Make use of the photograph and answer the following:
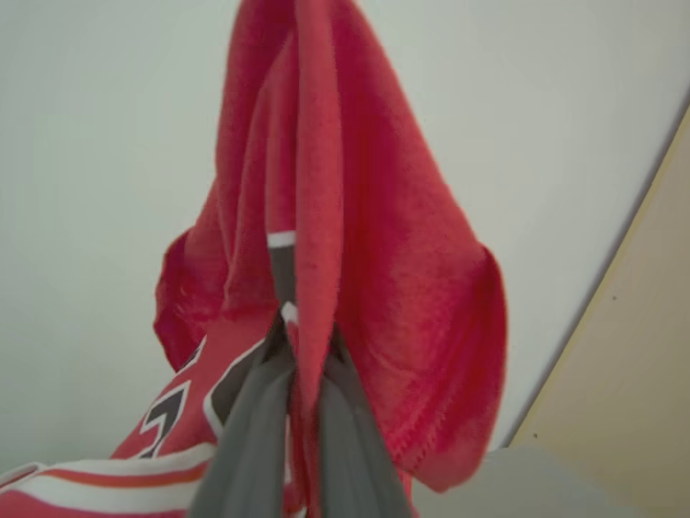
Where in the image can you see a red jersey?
[353,237]

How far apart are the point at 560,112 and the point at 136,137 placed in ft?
2.23

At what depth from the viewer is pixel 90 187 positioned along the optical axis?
371 millimetres

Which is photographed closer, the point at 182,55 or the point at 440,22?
the point at 182,55

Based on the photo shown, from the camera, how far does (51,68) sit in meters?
0.33

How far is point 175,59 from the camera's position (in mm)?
382

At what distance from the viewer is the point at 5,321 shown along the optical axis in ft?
1.18

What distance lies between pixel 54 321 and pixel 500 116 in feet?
2.35

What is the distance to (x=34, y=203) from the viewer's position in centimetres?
34.8

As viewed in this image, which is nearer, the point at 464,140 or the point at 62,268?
the point at 62,268

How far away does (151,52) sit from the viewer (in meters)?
0.37

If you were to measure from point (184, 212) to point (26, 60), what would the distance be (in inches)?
8.29

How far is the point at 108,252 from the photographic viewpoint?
1.304 feet

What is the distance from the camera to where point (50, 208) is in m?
0.36

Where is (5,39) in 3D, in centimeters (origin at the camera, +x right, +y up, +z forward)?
(-32.6, 21.4, 30.3)

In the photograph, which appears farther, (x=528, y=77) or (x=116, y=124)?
(x=528, y=77)

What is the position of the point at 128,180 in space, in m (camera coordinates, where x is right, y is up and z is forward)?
(-0.253, 0.093, 0.389)

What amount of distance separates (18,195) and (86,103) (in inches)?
4.87
